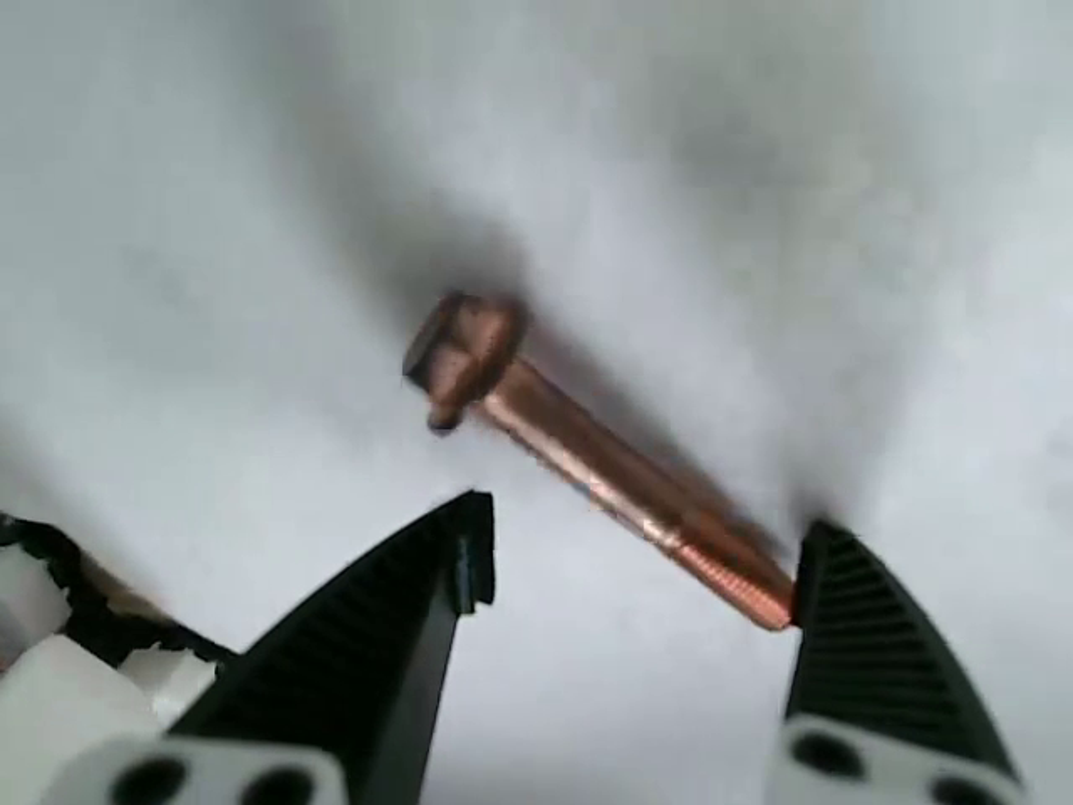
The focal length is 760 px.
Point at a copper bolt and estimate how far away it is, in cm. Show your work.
Position in the image: (587, 462)
Opposite edges: (417, 332), (770, 543)
Span in the image = √((770 − 417)² + (543 − 332)²) = 411 px
Actual span ≈ 6.5 cm
Distance = focal length × actual span / span in the image = 760 × 6.5 / 411 = 12.0 cm
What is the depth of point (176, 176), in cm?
11.5
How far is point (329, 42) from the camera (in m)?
0.092
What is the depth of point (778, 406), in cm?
10.3
